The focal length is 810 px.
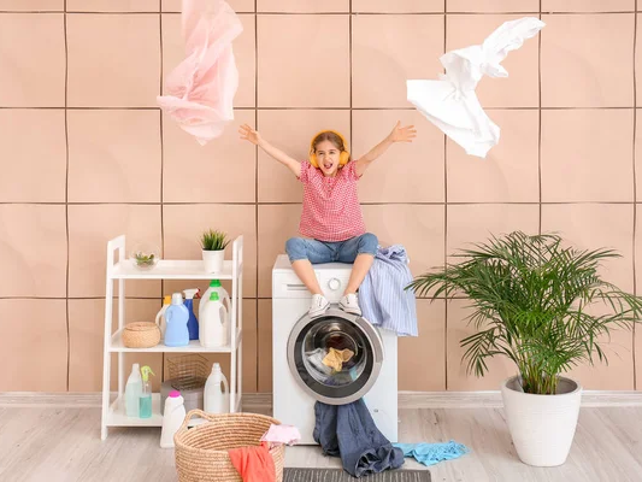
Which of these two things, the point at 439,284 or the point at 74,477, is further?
the point at 439,284

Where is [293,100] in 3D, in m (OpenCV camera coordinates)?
(-0.12, -0.62, 3.58)

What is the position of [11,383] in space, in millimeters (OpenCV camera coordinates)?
(-1419, 654, 3671)

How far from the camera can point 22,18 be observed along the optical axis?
3.55 meters

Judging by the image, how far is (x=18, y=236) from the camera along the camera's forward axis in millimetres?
3623

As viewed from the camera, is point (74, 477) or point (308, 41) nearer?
point (74, 477)

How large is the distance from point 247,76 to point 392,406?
1.56 meters

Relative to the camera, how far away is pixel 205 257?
3.35 metres

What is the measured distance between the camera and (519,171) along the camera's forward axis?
3.62 m

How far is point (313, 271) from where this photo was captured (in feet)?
10.3

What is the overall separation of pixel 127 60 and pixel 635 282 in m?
2.48

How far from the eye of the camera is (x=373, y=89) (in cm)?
358

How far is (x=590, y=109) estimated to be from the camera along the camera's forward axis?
3.61m

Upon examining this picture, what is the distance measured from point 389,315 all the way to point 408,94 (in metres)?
0.85

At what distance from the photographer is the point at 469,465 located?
2.98 metres

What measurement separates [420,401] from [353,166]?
1124 mm

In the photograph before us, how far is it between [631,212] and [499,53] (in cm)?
108

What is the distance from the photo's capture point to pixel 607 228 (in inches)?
143

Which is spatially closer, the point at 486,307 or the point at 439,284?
the point at 486,307

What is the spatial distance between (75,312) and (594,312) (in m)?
2.36

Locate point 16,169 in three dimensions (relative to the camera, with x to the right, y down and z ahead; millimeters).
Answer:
(-1370, -322, 3600)
